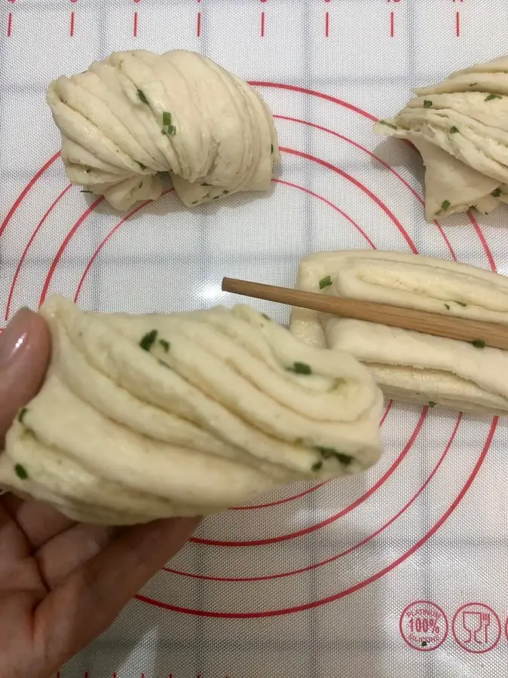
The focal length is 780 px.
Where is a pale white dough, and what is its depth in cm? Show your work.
Position in the image: (162, 129)
Opposite edges: (51, 111), (277, 145)
Span in the image = sqrt((277 - 51)^2 + (145 - 111)^2) = 229 px
Real span ≈ 8.5 cm
Distance = focal length * real span / span in the image = 780 * 8.5 / 229 = 29.0 cm
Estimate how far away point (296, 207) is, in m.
0.322
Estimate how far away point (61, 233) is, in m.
0.324
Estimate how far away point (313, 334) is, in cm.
29.0
